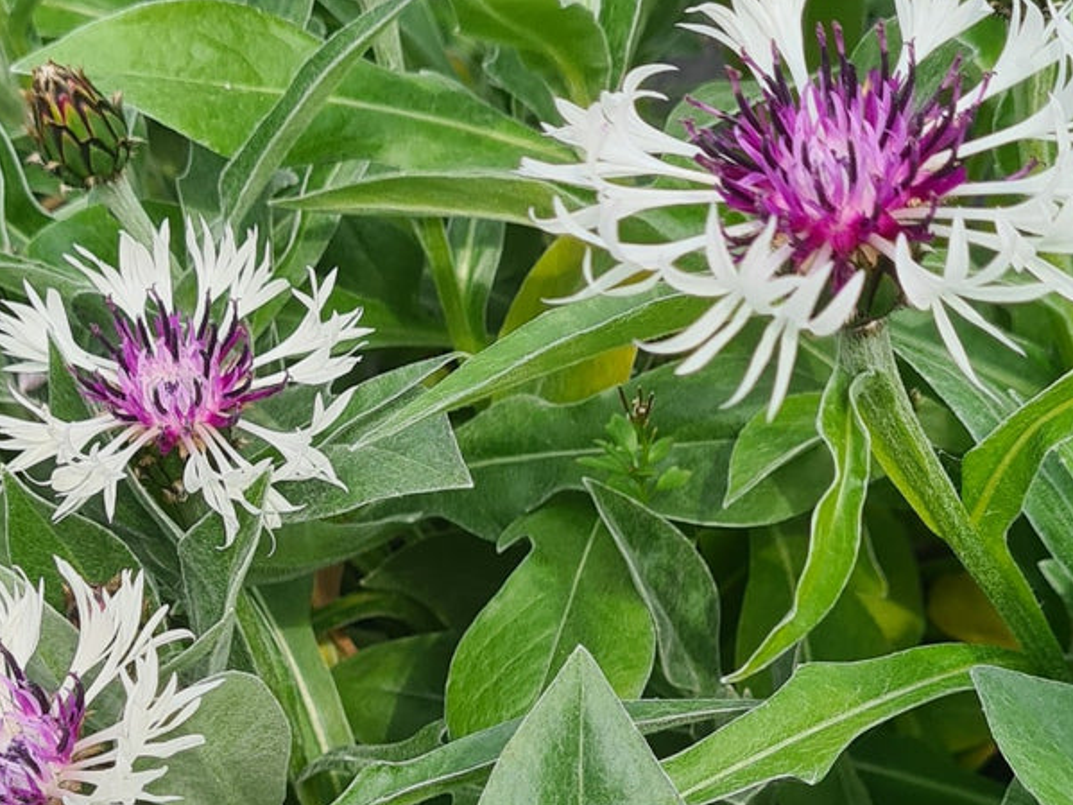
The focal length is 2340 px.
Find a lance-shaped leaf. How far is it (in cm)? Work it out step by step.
Pixel: (821, 719)
Edges: (674, 780), (1007, 651)
Span in the image = √((1007 − 674)² + (780 − 651)²) = 357 px
Physical span ≈ 3.6 cm
Distance from the camera = focal length × physical span / span in the image = 2340 × 3.6 / 357 = 23.6 cm
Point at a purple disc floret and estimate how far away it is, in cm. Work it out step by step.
Pixel: (837, 155)
Edges: (697, 162), (959, 144)
Span in the image = √((959 − 697)² + (162 − 144)²) = 263 px
Physical span ≈ 2.5 cm
Distance from the camera = focal length × physical span / span in the image = 2340 × 2.5 / 263 = 22.2 cm
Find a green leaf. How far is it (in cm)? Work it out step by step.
Pixel: (237, 92)
Edges: (22, 60), (549, 153)
Span in the image = √((549 − 22)² + (153 − 60)²) = 535 px
Physical span ≈ 6.6 cm
Distance from the camera = focal length × physical span / span in the image = 2340 × 6.6 / 535 = 28.9 cm
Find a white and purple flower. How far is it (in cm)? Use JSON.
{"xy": [849, 173], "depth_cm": 21.7}
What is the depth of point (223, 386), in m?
0.261
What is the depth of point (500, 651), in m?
0.275
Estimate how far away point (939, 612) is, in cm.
34.9
